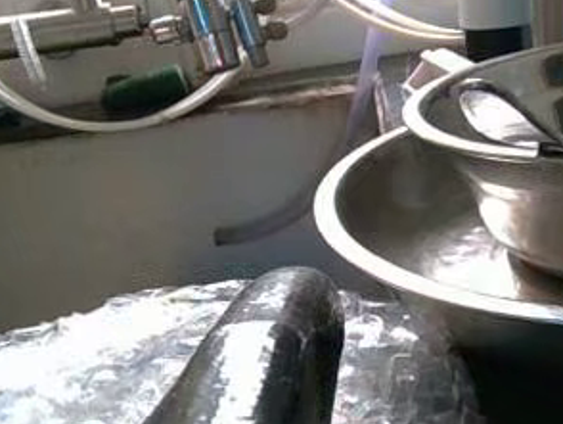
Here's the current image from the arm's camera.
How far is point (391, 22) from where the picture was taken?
About 20.6 inches
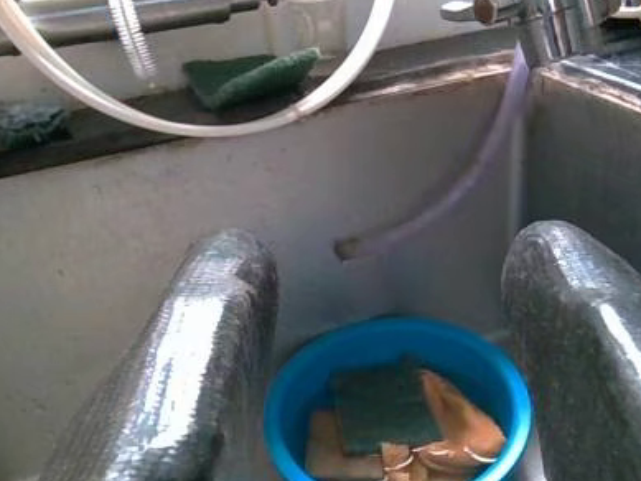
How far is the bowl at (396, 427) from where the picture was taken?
About 16.1 inches
